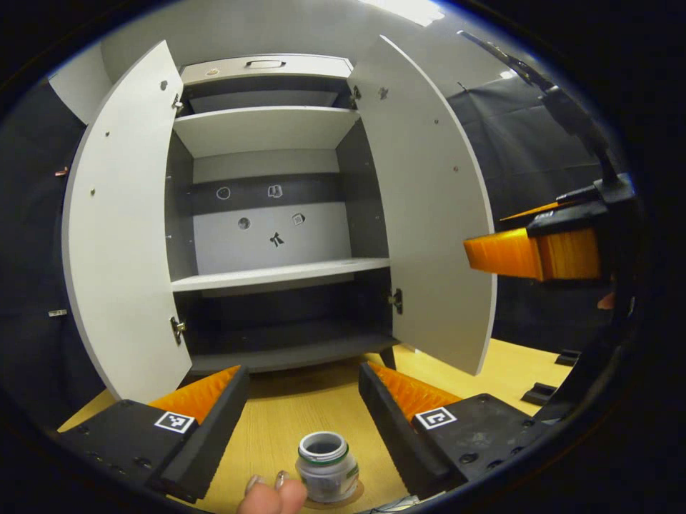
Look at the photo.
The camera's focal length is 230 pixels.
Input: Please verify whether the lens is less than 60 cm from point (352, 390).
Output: Yes.
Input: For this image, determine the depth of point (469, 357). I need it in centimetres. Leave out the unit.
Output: 29.3
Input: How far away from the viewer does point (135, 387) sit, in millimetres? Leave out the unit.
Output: 144
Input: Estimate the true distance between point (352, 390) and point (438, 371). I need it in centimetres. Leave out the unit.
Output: 24.0
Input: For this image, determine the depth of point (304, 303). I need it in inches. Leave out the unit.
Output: 27.2
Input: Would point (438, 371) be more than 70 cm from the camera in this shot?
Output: No.
